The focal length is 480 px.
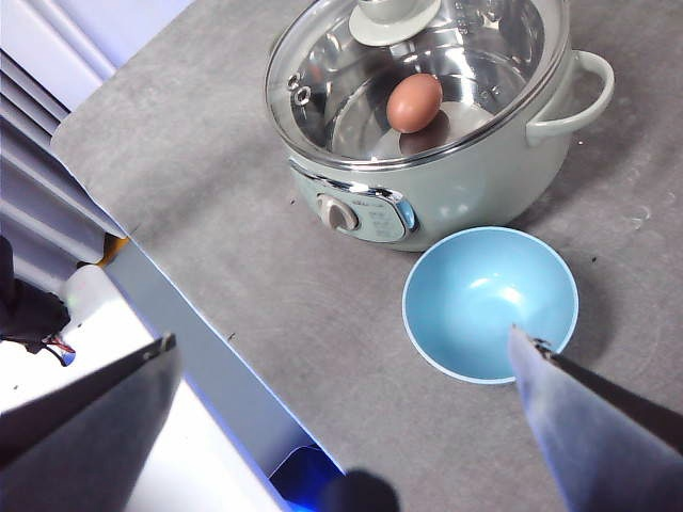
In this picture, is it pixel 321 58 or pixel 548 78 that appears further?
pixel 321 58

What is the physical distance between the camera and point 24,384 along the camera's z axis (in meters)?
0.53

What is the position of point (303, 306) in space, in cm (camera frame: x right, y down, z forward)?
(-4.4, 5.0, 45.7)

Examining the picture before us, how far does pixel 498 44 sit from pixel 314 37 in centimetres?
16.2

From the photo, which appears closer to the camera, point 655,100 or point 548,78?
point 548,78

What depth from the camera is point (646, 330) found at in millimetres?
351

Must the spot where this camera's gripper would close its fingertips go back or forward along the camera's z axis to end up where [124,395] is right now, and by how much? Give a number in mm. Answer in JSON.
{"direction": "back", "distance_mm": 33}

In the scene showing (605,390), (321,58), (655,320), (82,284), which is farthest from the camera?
(82,284)

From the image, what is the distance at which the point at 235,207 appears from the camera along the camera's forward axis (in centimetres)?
55.1

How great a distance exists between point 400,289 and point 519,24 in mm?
237

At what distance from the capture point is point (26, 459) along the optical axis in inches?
2.93

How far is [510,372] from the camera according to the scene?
34.4cm

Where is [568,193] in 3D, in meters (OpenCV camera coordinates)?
(0.191, -0.053, 0.423)

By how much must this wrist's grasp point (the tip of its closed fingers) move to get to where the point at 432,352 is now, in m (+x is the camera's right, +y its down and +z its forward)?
(0.062, 0.048, 0.228)

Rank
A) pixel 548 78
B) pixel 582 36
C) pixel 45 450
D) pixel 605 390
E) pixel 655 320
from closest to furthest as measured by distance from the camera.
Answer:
pixel 45 450 < pixel 605 390 < pixel 548 78 < pixel 655 320 < pixel 582 36

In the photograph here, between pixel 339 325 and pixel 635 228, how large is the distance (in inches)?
10.14

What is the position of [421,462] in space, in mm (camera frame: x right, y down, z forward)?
(52, 154, 358)

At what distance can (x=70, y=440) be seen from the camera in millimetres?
85

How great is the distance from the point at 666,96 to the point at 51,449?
519mm

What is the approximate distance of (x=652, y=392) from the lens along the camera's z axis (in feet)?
1.08

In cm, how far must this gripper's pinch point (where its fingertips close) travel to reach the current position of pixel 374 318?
29.6

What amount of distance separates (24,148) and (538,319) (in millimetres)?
1526

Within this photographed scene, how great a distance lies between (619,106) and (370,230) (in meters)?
0.27

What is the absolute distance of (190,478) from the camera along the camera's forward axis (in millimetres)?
417

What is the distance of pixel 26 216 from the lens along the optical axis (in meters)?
1.45

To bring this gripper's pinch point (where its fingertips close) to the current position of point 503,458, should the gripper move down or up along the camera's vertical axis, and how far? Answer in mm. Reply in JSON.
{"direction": "down", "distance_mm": 118}

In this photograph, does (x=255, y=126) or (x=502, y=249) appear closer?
(x=502, y=249)
